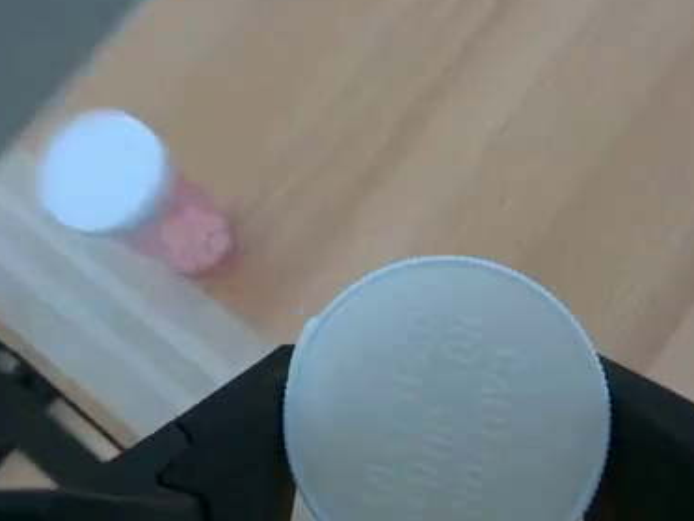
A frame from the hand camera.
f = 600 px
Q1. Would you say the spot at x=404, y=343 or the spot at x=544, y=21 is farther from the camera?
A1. The spot at x=544, y=21.

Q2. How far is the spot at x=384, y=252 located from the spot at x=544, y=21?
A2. Around 3.5 inches.

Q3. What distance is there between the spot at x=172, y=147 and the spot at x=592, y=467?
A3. Around 6.1 inches.

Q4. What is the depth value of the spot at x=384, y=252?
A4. Around 7.0 inches.

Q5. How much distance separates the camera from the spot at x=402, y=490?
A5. Around 3.1 inches.

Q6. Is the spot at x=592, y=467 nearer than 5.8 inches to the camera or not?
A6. Yes.

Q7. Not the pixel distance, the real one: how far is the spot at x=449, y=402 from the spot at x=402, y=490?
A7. Around 0.5 inches.

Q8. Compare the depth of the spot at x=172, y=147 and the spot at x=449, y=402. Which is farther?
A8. The spot at x=172, y=147.

